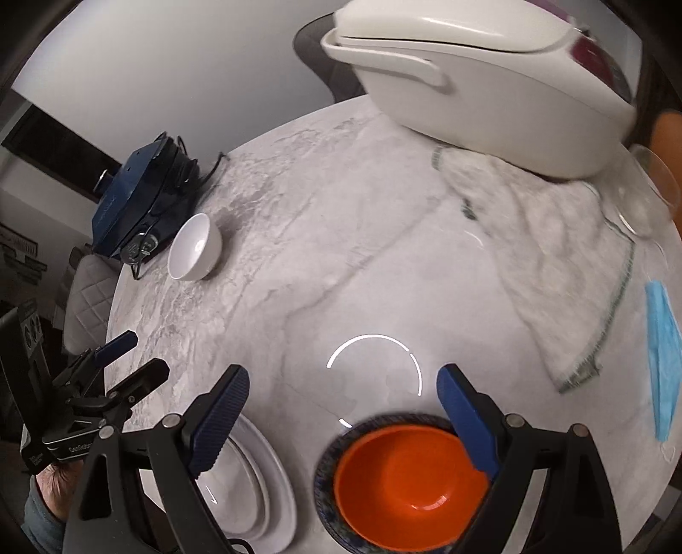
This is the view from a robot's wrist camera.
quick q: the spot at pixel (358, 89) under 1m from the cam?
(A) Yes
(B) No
A
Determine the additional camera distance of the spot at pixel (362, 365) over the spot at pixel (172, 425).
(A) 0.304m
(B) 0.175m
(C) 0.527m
B
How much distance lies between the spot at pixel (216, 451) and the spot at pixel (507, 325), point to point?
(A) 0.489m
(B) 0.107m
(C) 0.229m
C
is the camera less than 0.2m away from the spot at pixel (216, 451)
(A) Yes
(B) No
A
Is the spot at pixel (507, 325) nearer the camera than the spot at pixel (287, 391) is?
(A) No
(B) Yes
B
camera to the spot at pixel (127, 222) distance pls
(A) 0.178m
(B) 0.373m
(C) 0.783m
B
